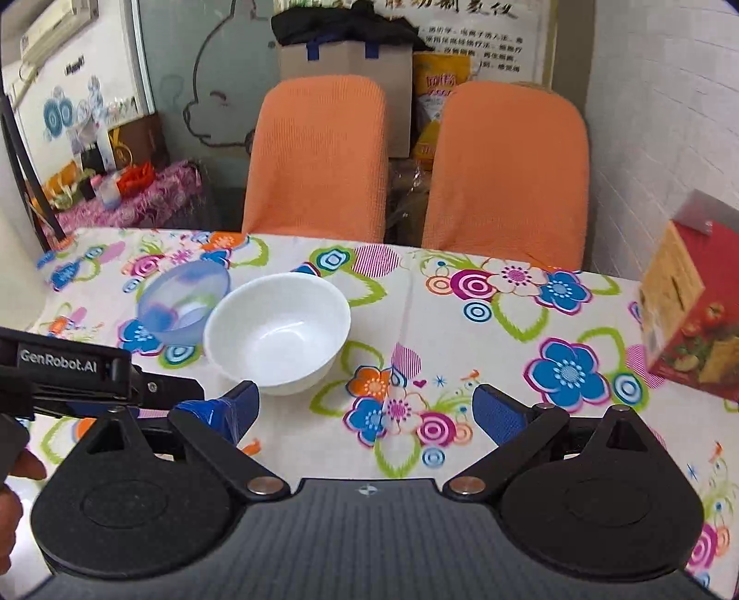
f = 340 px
Quick one: depth of the white bowl at (x=277, y=333)?
about 31.1 cm
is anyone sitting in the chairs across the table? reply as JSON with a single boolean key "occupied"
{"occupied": false}
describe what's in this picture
A black gripper reaches over a table with a floral cloth, where a white bowl and a translucent blue bowl sit side by side, with two orange-covered chairs behind and a red box at the right.
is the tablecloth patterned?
Yes, the tablecloth has a colourful pattern.
